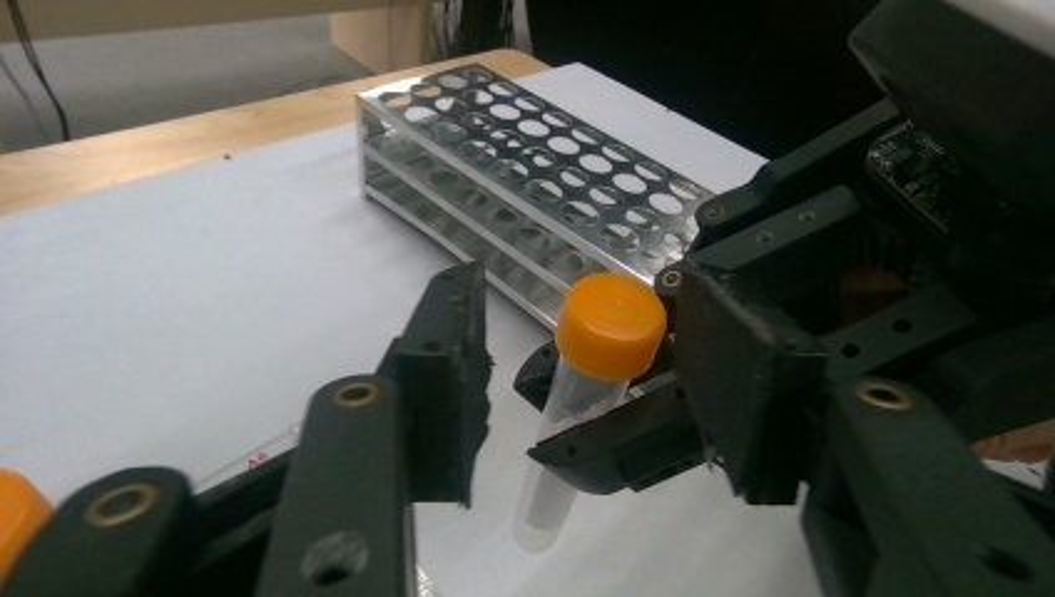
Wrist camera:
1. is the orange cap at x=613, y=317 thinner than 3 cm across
Yes
